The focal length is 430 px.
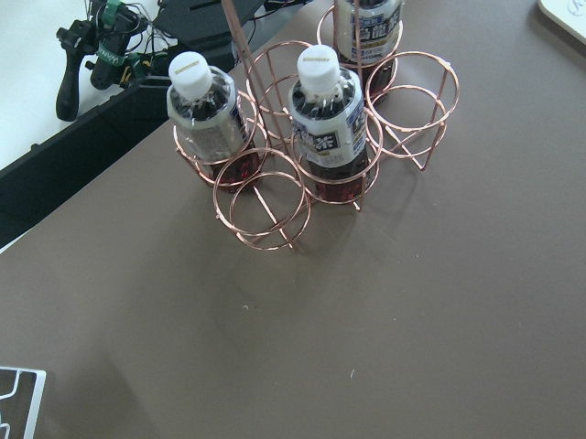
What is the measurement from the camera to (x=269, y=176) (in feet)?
1.678

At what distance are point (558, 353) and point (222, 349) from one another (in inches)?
13.80

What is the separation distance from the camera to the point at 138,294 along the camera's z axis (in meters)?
0.493

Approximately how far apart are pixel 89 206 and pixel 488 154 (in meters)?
0.482

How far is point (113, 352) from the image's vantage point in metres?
0.480

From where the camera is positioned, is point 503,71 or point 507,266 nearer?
point 507,266

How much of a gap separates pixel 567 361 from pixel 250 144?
0.395m

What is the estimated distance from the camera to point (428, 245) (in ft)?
1.548

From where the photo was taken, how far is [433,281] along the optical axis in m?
0.462

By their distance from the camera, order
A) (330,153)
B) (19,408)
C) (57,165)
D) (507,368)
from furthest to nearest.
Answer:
(57,165) > (19,408) > (507,368) > (330,153)

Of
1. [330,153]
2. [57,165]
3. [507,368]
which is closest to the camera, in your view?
[330,153]

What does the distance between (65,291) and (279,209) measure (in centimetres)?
27.1

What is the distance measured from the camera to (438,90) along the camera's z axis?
1.692 ft

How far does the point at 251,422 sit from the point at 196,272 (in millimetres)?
173

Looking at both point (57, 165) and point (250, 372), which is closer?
point (250, 372)

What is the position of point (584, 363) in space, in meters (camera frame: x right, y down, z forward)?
(0.294, 0.143, 0.427)

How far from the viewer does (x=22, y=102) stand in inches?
35.27

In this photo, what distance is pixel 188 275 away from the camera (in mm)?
492

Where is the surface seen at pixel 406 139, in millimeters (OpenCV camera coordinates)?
(133, -97, 500)

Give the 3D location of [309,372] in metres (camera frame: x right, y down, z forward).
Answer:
(0.018, 0.160, 0.452)

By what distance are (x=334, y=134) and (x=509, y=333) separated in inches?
11.09

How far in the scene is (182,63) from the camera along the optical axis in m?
0.349
